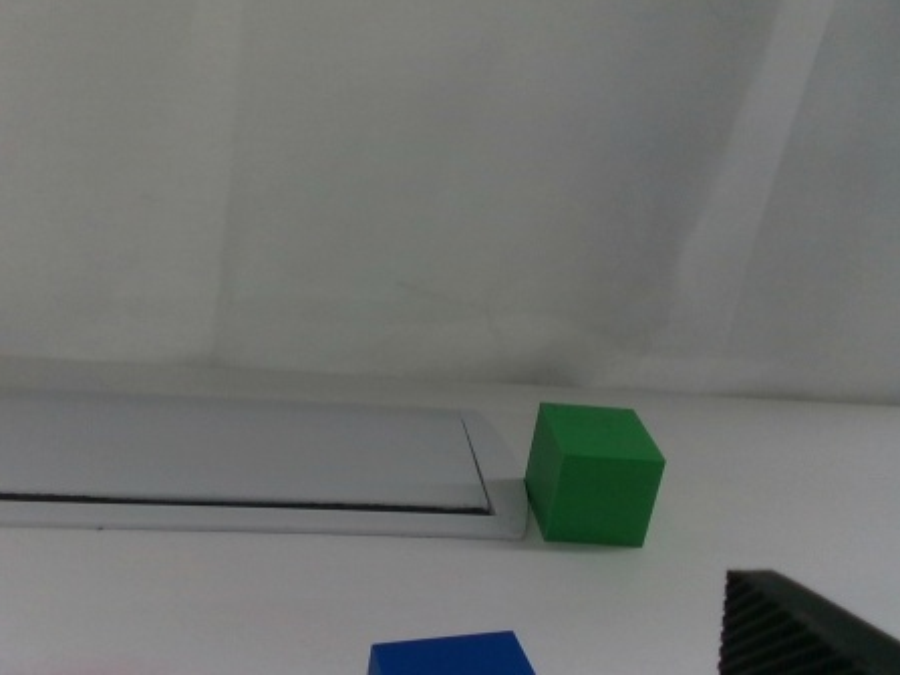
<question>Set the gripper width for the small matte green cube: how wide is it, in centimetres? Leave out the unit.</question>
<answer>6.5</answer>
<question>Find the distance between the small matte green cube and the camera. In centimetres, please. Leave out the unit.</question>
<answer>42.3</answer>
